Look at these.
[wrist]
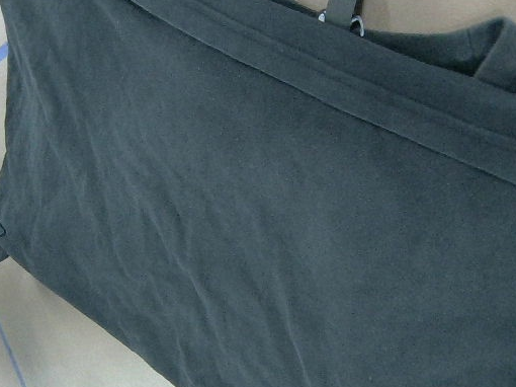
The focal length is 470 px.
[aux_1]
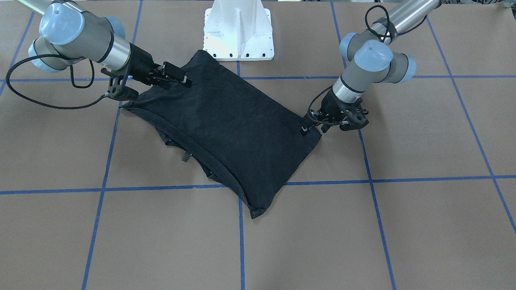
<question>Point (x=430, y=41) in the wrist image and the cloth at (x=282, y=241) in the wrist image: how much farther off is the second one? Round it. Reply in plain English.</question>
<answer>Approximately 0.08 m.</answer>
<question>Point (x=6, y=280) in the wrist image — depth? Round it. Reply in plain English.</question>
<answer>Point (x=6, y=280) in the wrist image sits about 0.53 m away.</answer>
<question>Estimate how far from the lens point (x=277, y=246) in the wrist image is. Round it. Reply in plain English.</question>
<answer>I'd say 0.31 m.</answer>
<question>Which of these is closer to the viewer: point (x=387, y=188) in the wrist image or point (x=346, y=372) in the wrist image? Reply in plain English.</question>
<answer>Point (x=387, y=188) in the wrist image is closest.</answer>
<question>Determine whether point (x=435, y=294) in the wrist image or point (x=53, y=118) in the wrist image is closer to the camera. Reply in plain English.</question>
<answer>Point (x=435, y=294) in the wrist image sits closer.</answer>
